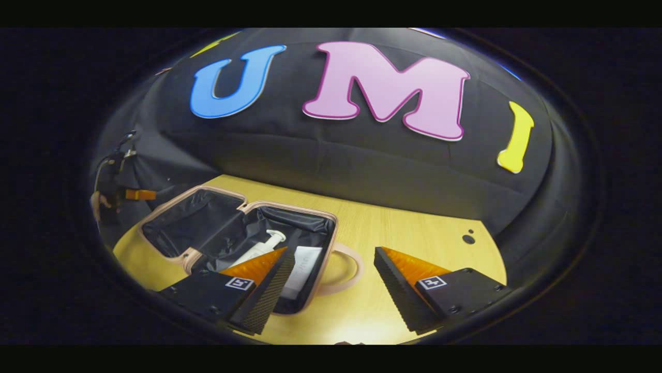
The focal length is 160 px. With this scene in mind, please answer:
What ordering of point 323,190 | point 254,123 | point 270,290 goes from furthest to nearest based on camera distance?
point 323,190, point 254,123, point 270,290

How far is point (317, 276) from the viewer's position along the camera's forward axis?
21.4cm

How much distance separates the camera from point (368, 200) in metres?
0.487

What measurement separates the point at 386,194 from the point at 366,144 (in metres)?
0.191

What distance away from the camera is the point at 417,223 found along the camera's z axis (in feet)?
1.431

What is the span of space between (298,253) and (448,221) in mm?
519

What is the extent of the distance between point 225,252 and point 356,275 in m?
0.267

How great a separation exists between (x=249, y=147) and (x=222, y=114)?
172mm

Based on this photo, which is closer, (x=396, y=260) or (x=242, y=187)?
(x=396, y=260)

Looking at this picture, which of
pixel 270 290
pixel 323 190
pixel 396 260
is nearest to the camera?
pixel 270 290

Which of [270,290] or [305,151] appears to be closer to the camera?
[270,290]

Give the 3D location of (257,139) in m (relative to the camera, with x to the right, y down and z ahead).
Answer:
(-0.208, -0.190, 0.374)

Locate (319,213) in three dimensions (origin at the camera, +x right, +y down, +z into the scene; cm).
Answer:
(-2.7, 3.6, 35.7)

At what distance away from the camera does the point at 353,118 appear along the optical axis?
0.952 feet

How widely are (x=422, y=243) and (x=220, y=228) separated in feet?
1.617

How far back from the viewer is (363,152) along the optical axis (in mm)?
356

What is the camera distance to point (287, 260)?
0.123m

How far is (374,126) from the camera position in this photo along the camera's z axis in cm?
29.6

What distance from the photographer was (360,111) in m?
0.274

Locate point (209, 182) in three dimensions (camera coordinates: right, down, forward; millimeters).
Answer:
(-520, -80, 504)

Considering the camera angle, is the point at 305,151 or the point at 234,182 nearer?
the point at 305,151

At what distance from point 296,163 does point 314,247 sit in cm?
26.1

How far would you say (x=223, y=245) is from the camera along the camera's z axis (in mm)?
247
